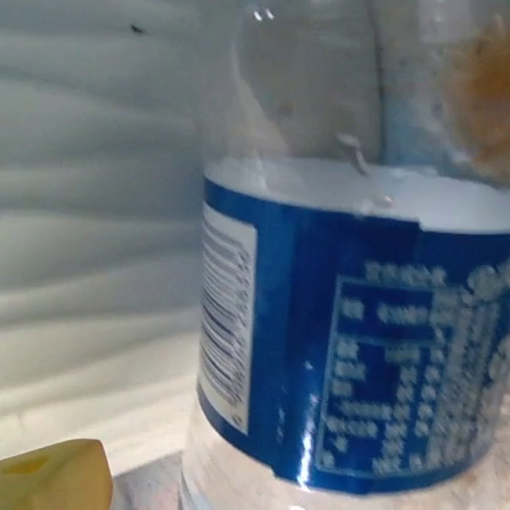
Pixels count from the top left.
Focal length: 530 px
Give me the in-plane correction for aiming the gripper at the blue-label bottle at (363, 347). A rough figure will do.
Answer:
0 cm to the right / 3 cm up
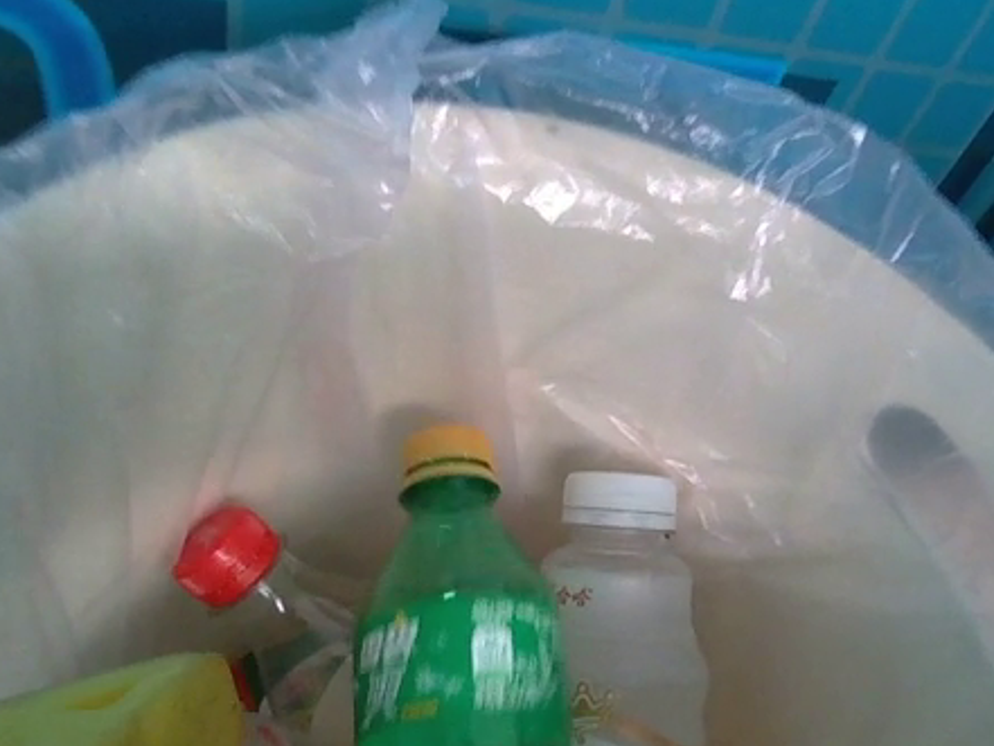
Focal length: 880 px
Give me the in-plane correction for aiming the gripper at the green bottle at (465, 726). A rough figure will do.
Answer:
4 cm to the left / 11 cm down
